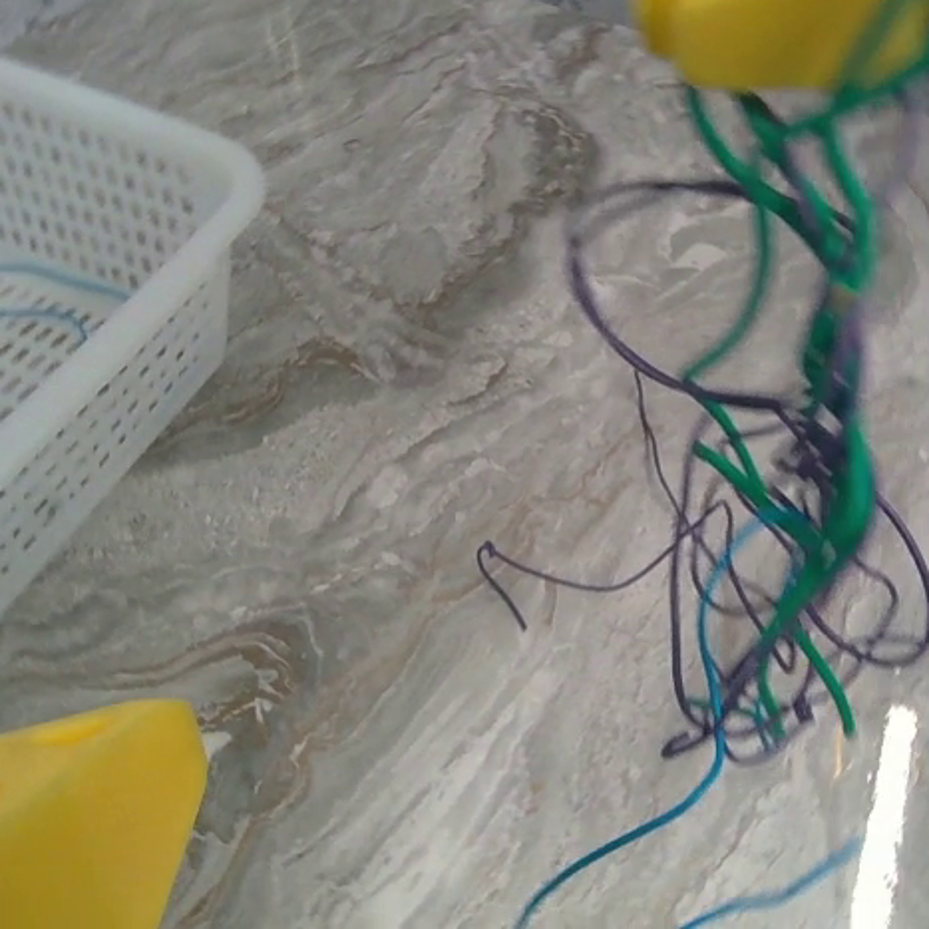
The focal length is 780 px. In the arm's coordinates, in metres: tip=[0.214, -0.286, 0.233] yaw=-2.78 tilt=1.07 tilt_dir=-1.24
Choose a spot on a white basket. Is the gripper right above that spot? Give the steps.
White basket: pixel (50, 174)
Where the gripper would land: (541, 920)
Error right in the picture ≈ -0.242 m
Error up in the picture ≈ 0.291 m
Picture right, in the arm's axes = (cos(yaw), sin(yaw)) = (cos(-2.78), sin(-2.78)) = (-0.935, -0.354)
Picture up, in the arm's axes = (-sin(yaw), cos(yaw)) = (0.354, -0.935)
Move = error right × picture right + error up × picture up = -0.242 × (-0.935, -0.354) + 0.291 × (0.354, -0.935) = (0.329, -0.186) m
Target = tip + move = (0.214, -0.286) + (0.329, -0.186) = (0.543, -0.472) m
Distance to move = √(0.329² + (-0.186)²) = 0.378 m
Lined up (within 0.02 m)? 0.378 ≥ 0.02, so no
